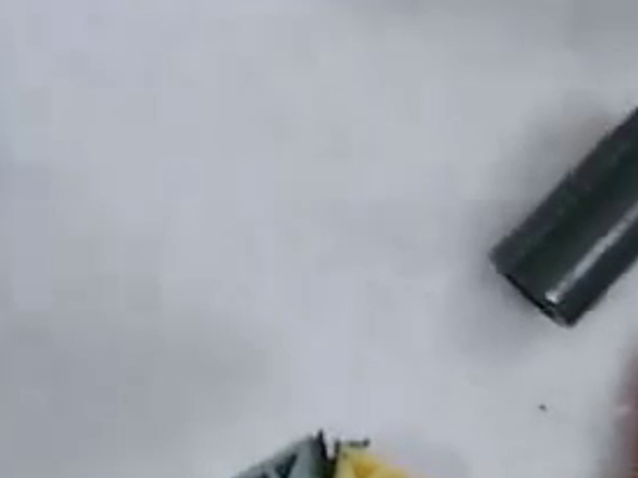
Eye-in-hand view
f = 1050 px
Question: How far does point column 502, row 135 lie from the point of view of this shot (inches)? No need to be exact. Leave out the unit.
Answer: 7

Question: Tell me how far into the scene point column 360, row 228 sits, measured from the camera. (in inches) No need to be exact. Leave out the unit.
Answer: 7

Question: How far from the camera would you say point column 520, row 96 is (inches)? No need to be exact. Leave out the unit.
Answer: 7

